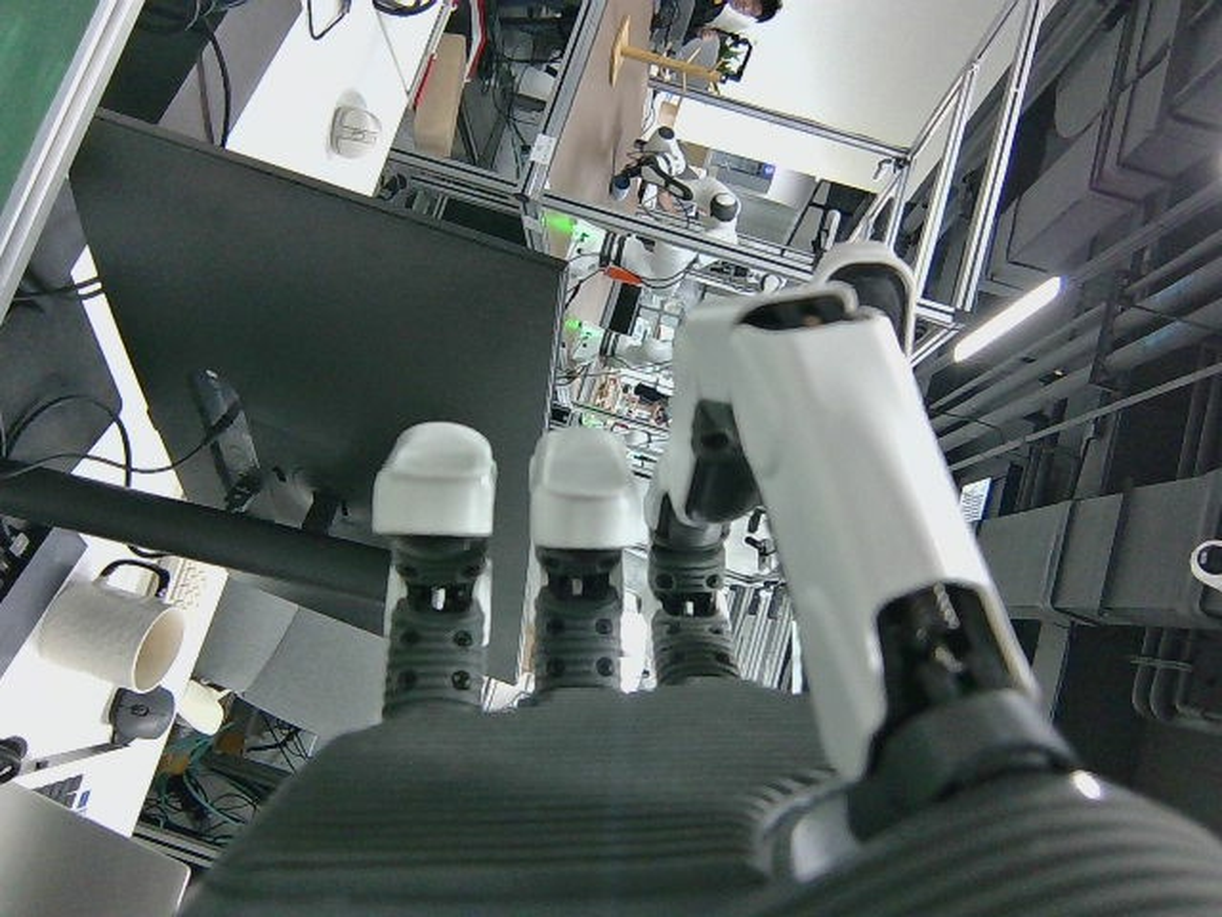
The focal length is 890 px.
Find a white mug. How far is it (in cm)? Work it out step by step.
Position in the image: (117, 635)
Edges: (58, 595), (179, 642)
Apparent size = √((179 - 58)² + (642 - 595)²) = 130 px
Actual size ≈ 12.4 cm
Distance from the camera = focal length · actual size / apparent size = 890 · 12.4 / 130 = 84.9 cm
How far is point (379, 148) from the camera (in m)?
1.168
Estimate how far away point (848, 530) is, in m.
0.099
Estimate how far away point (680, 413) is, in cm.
14.2
